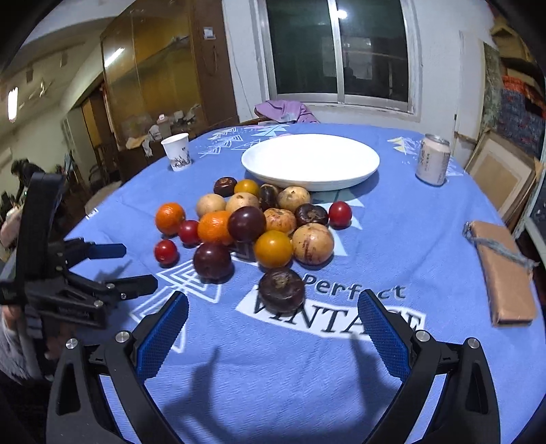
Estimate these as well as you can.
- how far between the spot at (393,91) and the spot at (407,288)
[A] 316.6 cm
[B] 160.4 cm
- B
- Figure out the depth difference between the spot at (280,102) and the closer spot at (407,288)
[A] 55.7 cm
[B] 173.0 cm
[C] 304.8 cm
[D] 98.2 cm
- D
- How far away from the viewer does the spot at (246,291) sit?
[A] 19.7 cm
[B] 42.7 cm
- A
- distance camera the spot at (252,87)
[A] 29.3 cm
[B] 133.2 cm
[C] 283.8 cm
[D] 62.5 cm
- B
